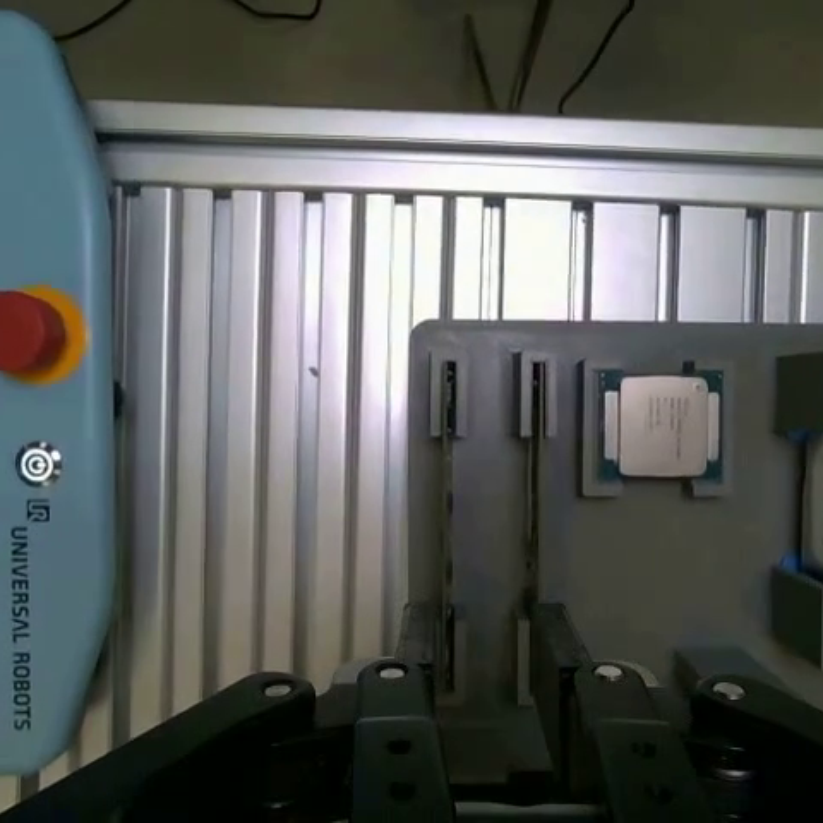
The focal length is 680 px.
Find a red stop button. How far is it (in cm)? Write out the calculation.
Position in the image: (14, 330)
Edge pixels: (17, 292), (17, 371)
Span in pixels = 371 − 292 = 79 px
Actual span ≈ 2.8 cm
Depth = focal length × actual span / span in pixels = 680 × 2.8 / 79 = 24.1 cm
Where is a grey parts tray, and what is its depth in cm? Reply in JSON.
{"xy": [659, 566], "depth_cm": 29.7}
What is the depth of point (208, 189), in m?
0.30
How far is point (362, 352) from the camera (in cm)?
30.2
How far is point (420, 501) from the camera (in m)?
0.29
